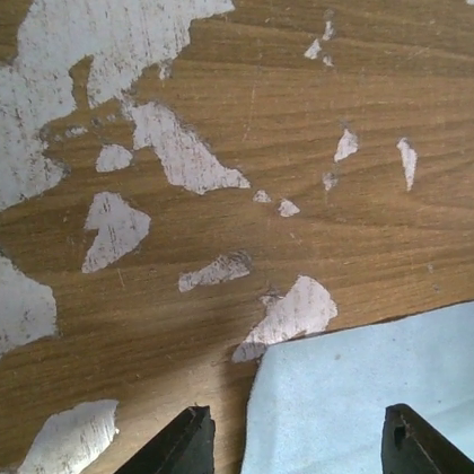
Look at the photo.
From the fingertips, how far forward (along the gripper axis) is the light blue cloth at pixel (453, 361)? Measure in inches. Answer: 2.4 in
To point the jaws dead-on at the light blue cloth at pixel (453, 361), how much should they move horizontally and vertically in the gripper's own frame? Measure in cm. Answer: Right by 5.7 cm; down by 2.7 cm
